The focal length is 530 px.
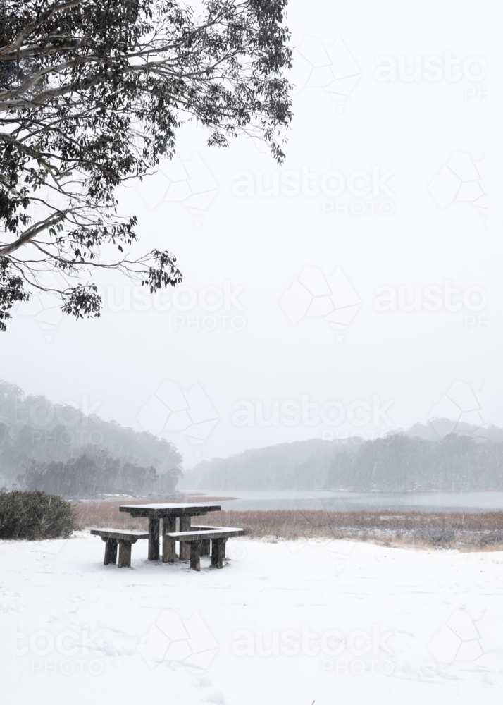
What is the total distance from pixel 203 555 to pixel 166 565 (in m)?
1.01

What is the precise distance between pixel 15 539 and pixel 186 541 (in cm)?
527

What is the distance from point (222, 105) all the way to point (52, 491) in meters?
63.4

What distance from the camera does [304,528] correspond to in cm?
1759

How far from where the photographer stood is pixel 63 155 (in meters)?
7.78

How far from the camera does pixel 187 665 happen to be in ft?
11.6

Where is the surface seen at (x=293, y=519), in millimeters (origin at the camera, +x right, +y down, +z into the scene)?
(1682, 6716, 21359)

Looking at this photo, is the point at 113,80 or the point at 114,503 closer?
the point at 113,80

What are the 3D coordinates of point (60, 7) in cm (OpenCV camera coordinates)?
(-208, -375, 579)

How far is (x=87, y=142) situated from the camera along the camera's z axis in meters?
7.77

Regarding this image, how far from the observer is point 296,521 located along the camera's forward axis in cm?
2073

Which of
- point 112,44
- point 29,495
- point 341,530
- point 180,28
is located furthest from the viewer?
point 341,530

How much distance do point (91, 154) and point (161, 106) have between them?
1237 mm

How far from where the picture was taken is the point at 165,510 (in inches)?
306

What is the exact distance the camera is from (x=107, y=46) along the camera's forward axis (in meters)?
6.33

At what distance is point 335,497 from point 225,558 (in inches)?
2585

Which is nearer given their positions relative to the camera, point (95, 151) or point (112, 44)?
point (112, 44)

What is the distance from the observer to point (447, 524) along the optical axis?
2131 cm

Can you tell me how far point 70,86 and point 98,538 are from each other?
8916mm

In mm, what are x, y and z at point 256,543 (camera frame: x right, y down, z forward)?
(96, 3981, 11117)

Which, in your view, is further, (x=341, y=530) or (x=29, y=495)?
(x=341, y=530)

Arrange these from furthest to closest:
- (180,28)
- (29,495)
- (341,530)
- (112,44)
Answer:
(341,530)
(29,495)
(180,28)
(112,44)

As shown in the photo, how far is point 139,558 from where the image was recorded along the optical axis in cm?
867
